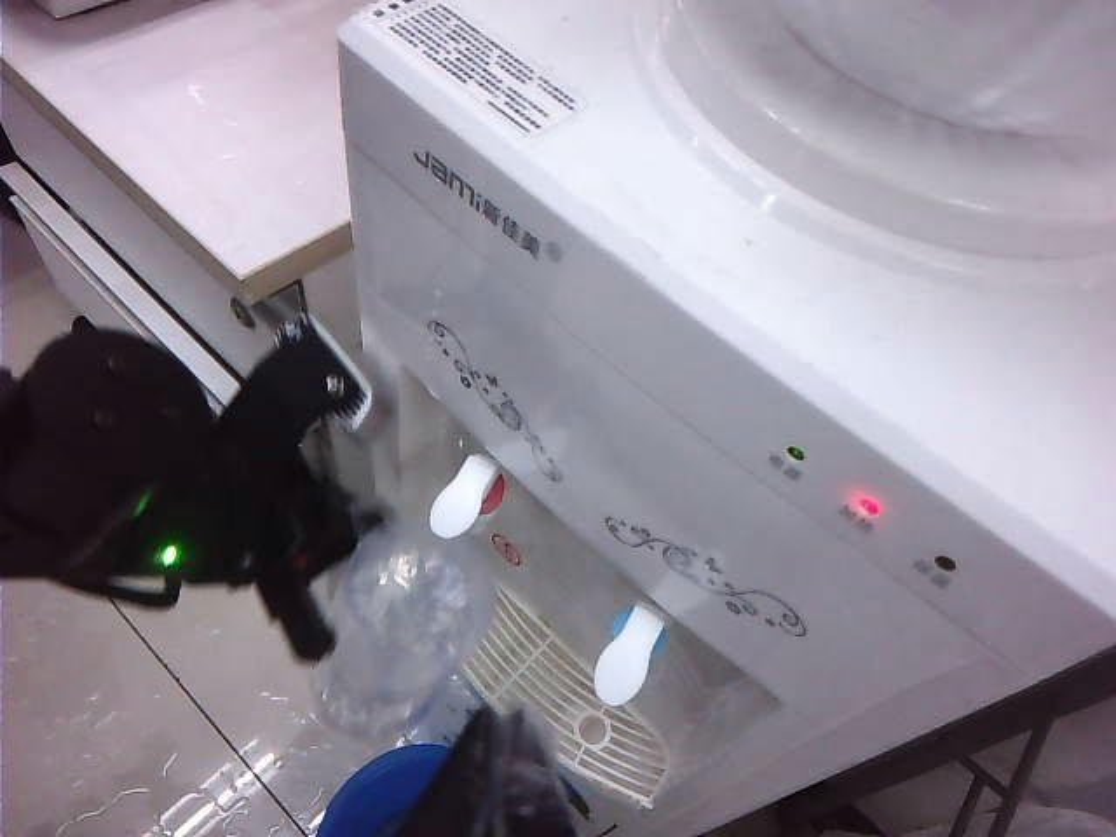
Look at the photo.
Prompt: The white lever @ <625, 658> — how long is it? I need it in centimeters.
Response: Around 4.3 cm

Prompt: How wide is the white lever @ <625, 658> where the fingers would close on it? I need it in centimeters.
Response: Around 1.7 cm

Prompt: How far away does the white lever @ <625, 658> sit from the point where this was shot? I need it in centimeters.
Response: Around 32.4 cm

